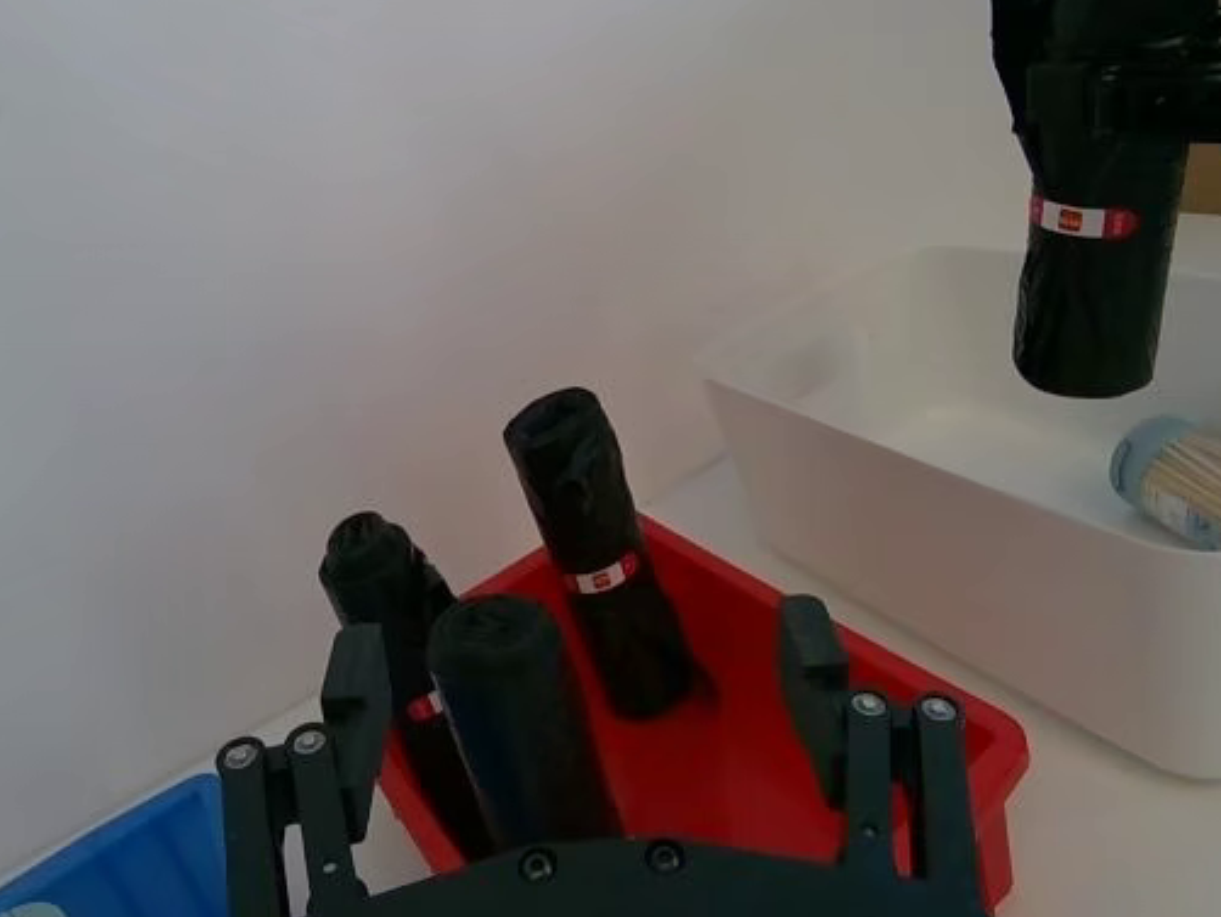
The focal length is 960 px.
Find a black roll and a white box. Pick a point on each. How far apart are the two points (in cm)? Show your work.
Black roll: pixel (563, 443), depth ≈ 39.5 cm
White box: pixel (940, 487), depth ≈ 38.2 cm
Difference across the image ≈ 15.1 cm
Depth difference = 39.5 − 38.2 = 1.3 cm
Distance = √(difference across the image² + depth difference²) = √(15.1² + 1.3²) = 15.2 cm
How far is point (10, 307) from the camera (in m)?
0.438
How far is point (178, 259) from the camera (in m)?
0.470
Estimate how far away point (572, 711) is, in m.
0.289
